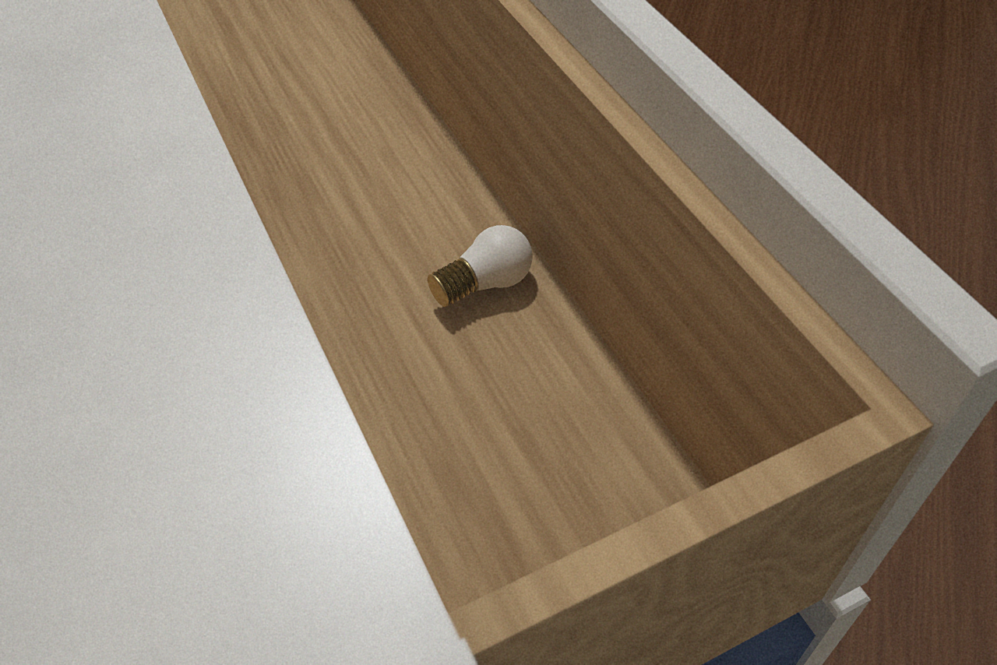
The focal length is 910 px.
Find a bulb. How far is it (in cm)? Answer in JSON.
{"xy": [484, 265], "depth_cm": 28.4}
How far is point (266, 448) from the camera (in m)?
0.126
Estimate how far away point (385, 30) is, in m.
0.382
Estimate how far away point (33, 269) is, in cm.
14.9
